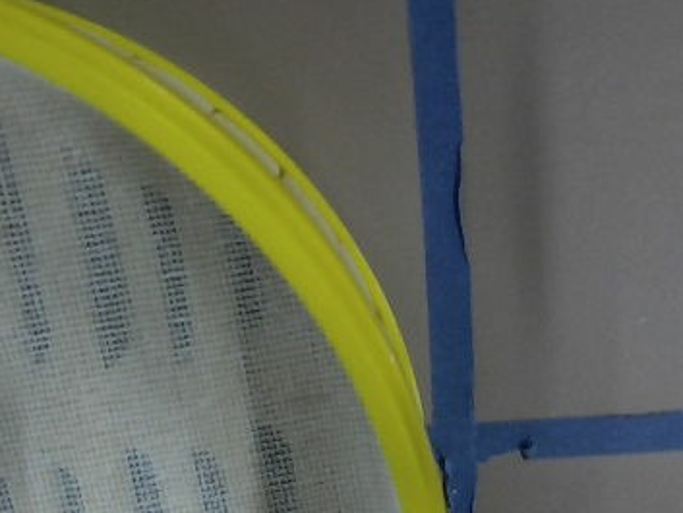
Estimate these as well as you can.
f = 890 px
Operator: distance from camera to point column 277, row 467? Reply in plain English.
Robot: Depth: 17.9 cm.
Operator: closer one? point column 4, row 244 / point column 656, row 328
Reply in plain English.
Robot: Point column 4, row 244, by the look of it.
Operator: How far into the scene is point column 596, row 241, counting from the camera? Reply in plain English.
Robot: I'd estimate 19.6 cm.
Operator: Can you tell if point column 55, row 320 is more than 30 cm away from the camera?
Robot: No.
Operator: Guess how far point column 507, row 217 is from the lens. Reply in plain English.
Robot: About 19.4 cm.
